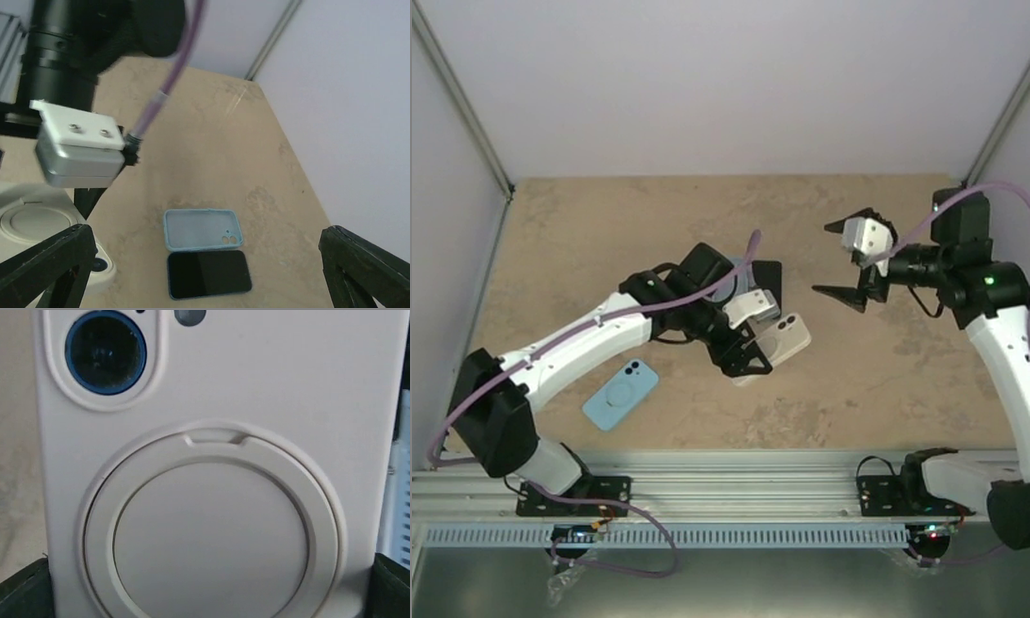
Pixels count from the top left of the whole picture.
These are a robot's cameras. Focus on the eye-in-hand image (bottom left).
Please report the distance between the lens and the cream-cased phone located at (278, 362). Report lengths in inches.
~2.7 inches
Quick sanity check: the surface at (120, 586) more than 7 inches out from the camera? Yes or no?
no
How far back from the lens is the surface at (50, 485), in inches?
~3.0 inches
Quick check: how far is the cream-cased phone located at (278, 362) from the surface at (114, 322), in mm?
~31 millimetres
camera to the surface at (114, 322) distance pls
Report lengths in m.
~0.067 metres
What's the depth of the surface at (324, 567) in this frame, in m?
~0.079 metres
